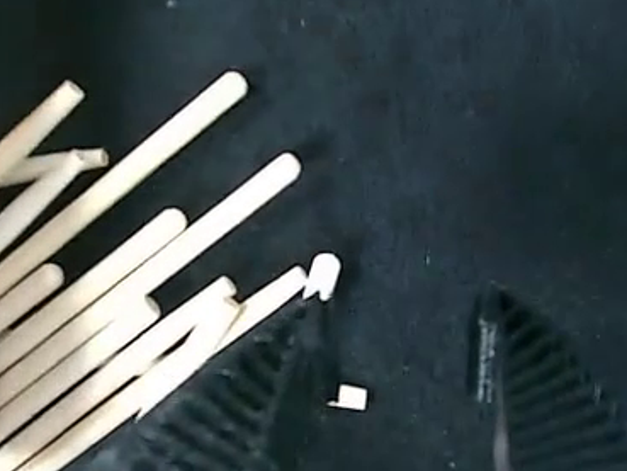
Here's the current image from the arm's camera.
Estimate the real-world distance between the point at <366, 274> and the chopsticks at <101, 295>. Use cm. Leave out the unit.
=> 5.8
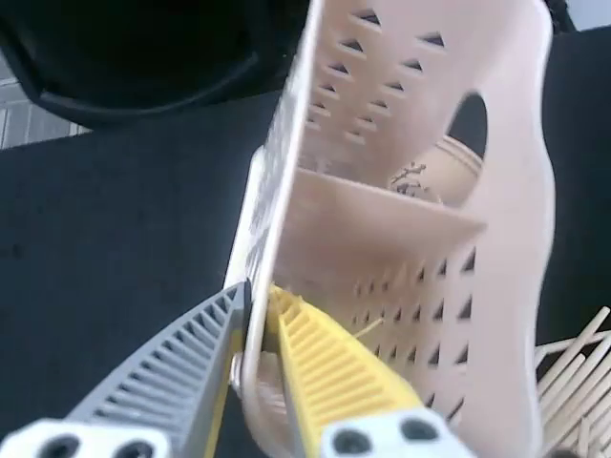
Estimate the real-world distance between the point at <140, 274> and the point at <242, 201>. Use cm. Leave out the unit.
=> 10.4
